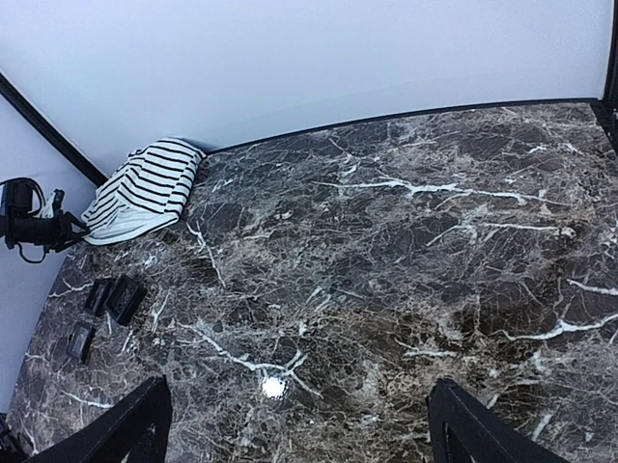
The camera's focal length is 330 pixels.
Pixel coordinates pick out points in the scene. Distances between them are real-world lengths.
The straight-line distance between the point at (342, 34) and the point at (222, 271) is 367 mm.
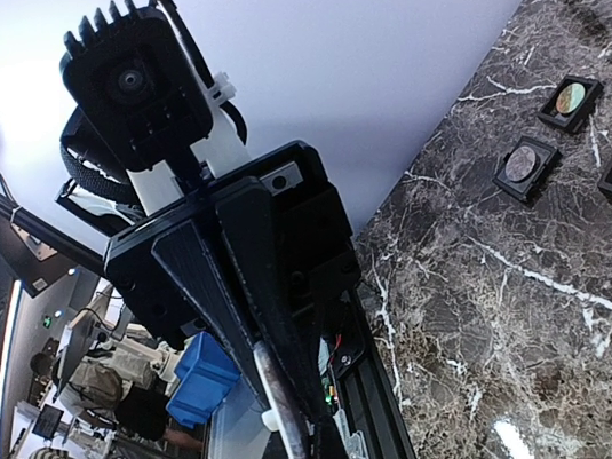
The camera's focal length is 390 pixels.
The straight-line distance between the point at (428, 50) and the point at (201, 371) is 800 mm.
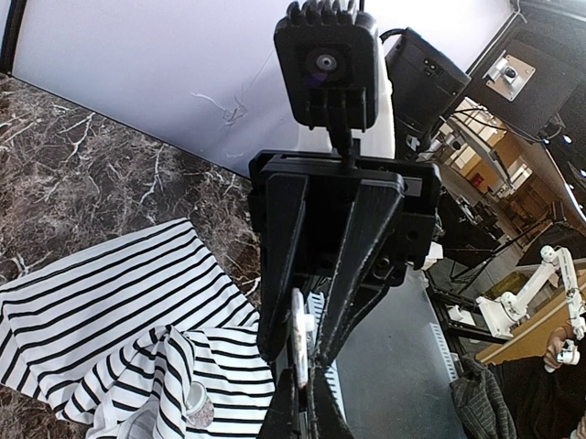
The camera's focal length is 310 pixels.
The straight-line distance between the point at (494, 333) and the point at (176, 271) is 939 mm.
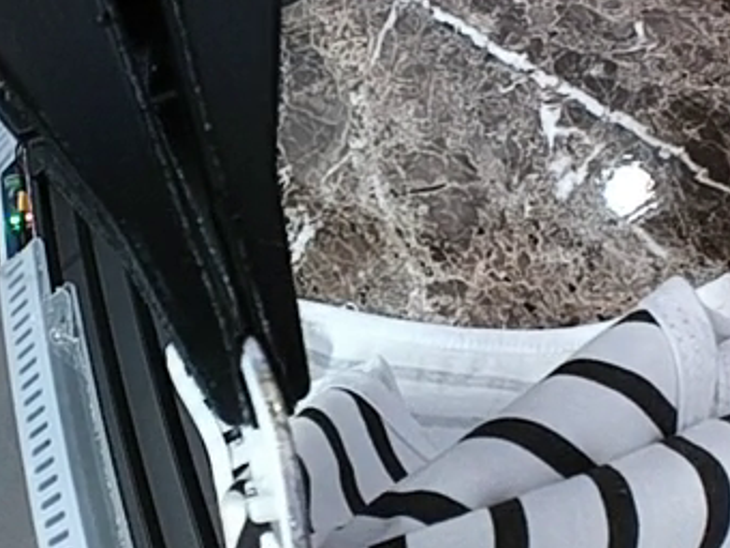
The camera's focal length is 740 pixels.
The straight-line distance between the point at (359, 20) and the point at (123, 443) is 244 mm.
